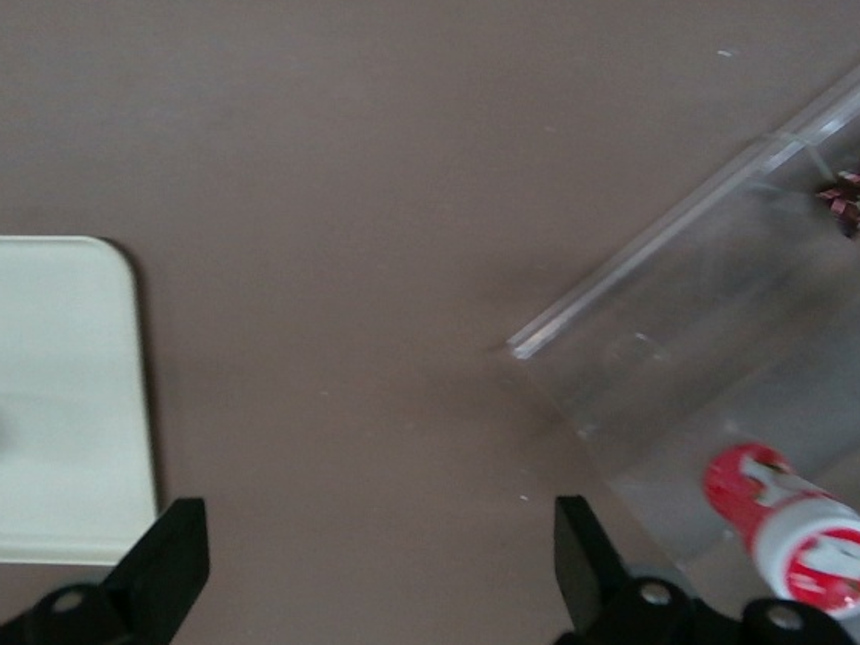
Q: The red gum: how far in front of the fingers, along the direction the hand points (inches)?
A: around 4.5 in
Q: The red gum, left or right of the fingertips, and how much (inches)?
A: right 7.3 in
